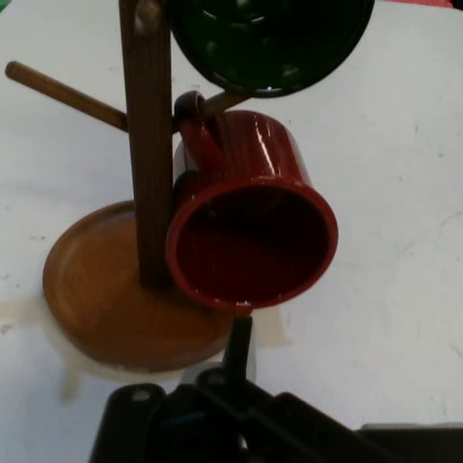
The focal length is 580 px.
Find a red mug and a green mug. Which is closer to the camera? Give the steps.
Red mug: pixel (252, 231), depth ≈ 41.9 cm
Green mug: pixel (258, 48), depth ≈ 29.7 cm
Comparison: 29.7 < 41.9
Answer: green mug
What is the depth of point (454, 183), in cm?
53.9
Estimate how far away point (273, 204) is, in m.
0.420
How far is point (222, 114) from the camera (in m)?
0.361
